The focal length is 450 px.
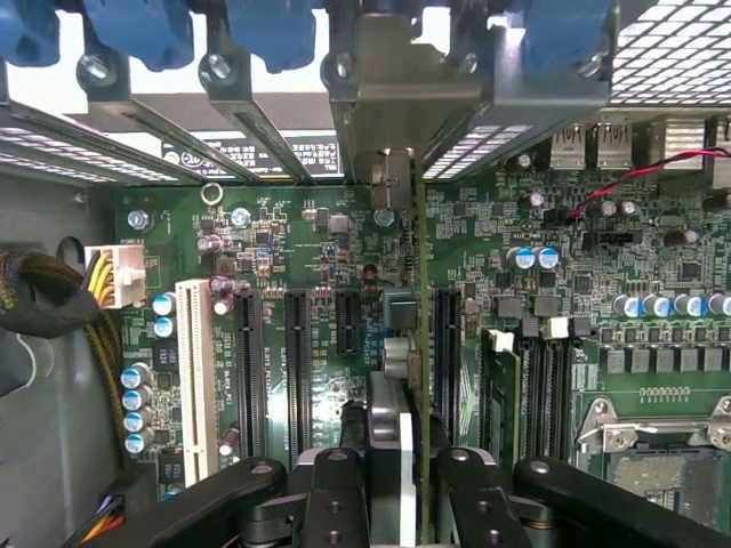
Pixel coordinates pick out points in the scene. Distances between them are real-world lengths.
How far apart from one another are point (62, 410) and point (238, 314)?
0.069 m

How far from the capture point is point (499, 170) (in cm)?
18.2

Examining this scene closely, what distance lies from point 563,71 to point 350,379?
143mm

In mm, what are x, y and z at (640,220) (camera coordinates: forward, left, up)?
(185, -114, 24)

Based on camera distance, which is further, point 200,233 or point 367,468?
point 200,233

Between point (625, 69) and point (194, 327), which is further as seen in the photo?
point (194, 327)

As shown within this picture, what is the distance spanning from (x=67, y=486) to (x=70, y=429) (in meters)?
0.020

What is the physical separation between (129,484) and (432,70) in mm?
183

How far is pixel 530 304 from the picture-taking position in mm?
186

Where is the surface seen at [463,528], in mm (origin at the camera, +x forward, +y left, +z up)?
(78, -17, -43)

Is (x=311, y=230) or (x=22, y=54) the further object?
(x=311, y=230)

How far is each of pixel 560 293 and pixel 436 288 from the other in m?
0.052

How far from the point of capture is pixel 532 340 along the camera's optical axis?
0.597 ft

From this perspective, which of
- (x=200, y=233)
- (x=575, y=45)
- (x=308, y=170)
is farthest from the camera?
(x=200, y=233)

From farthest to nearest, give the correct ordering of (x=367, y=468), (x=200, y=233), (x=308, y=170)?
(x=200, y=233)
(x=308, y=170)
(x=367, y=468)

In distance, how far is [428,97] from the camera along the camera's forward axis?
3.08 inches

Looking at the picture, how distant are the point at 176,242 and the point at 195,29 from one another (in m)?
0.126

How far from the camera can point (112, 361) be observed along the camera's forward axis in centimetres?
18.1

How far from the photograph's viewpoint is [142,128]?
9.5 cm

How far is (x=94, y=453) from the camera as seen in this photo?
0.575 feet

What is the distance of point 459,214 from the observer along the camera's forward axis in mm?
183

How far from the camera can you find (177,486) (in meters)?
0.187

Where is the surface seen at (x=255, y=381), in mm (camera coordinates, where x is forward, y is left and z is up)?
(186, 45, -43)
